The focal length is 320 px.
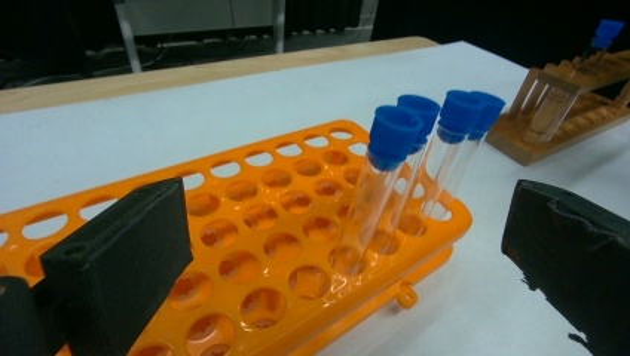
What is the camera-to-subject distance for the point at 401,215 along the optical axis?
0.163m

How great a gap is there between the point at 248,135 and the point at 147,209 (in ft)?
0.798

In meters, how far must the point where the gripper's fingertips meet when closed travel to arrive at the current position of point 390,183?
0.022

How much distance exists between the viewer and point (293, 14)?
7.271ft

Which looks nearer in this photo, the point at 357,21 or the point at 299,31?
the point at 299,31

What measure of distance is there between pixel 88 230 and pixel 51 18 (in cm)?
167.9

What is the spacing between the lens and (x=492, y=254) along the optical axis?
0.751ft

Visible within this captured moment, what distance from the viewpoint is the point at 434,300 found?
19.6 cm

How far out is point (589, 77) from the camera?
11.11 inches

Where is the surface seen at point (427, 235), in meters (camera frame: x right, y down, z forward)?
(0.059, 0.030, 0.171)

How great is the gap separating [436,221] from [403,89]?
11.25 inches

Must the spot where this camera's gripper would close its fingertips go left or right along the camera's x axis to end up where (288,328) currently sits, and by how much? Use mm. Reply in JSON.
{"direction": "left", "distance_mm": 20}

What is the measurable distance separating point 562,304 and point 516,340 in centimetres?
14.6

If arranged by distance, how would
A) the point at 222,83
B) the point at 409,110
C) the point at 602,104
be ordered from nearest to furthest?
the point at 409,110, the point at 222,83, the point at 602,104

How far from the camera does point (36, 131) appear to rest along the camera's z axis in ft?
0.907

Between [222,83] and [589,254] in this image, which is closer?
[589,254]

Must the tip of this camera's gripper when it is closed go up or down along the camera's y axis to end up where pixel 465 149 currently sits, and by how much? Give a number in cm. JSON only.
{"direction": "up", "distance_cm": 2.2}

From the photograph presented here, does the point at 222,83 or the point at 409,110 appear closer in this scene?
the point at 409,110

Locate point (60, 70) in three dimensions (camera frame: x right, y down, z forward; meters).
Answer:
(-1.134, -0.482, 1.421)

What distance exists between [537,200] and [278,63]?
18.44 inches

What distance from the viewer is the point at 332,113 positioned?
354 millimetres

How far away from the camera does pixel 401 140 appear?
0.107 m

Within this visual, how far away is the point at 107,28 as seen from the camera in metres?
1.733

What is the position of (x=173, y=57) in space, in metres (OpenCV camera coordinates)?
(-0.823, -0.705, 1.856)

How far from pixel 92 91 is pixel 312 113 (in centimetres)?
25.6

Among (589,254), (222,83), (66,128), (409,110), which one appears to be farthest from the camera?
(222,83)

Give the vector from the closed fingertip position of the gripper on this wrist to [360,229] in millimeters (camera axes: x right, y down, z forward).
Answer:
(10, 14, 26)
